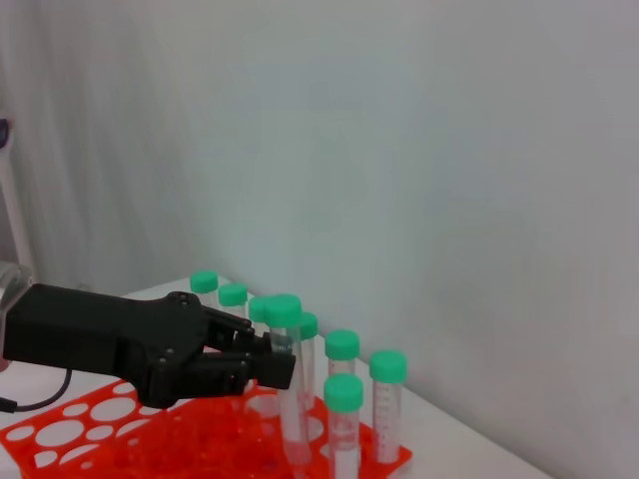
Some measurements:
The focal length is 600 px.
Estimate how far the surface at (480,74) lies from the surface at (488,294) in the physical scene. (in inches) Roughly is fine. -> approx. 5 in
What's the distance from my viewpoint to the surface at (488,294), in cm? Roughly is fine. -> approx. 40 cm
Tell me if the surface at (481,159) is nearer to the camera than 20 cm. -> no
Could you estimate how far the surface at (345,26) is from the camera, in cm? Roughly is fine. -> approx. 44 cm
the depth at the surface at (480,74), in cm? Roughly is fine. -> approx. 36 cm
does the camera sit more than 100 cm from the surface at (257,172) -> no
